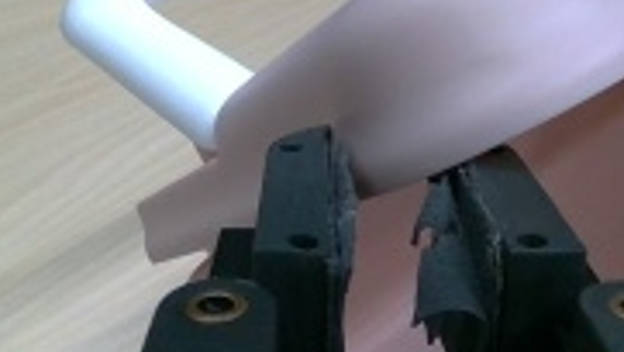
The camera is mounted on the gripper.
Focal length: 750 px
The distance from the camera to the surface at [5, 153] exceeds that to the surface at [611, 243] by 7.1 cm.
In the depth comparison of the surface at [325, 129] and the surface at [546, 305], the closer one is the surface at [546, 305].
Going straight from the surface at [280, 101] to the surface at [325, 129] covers 1.6 cm.
